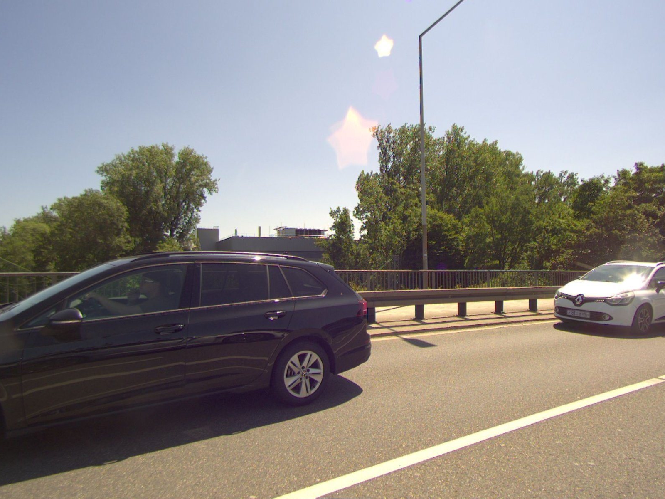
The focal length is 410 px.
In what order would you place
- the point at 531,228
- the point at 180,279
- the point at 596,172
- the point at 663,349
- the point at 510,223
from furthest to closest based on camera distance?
the point at 510,223 > the point at 531,228 > the point at 596,172 > the point at 663,349 > the point at 180,279

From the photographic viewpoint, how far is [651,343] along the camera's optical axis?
279 inches

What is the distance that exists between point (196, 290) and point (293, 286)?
964 mm

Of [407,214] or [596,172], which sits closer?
[596,172]

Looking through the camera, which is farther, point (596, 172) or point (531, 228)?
point (531, 228)

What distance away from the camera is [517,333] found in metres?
8.03

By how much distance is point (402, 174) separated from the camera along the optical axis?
68.5 meters

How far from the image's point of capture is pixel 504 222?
42839 mm

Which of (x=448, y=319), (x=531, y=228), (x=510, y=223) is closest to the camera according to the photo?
(x=448, y=319)

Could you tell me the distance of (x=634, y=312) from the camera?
27.2 feet

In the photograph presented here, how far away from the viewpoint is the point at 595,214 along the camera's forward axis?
28.5m

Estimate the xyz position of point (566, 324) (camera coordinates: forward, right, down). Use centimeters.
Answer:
(889, 513, 159)

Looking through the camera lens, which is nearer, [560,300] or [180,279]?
[180,279]

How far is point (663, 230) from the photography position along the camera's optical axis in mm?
26469

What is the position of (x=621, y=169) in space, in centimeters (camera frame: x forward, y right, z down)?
(3126, 2225, -596)

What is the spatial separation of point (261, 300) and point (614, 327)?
8.35 m

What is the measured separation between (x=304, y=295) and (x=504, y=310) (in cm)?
766

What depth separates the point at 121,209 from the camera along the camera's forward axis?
242 ft

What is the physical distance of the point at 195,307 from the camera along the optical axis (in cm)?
379

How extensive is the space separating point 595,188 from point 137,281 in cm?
3642

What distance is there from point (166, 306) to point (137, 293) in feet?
0.93

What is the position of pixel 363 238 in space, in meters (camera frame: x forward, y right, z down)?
(44.49, 3.40, -1.15)

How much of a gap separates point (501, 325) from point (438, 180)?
190ft
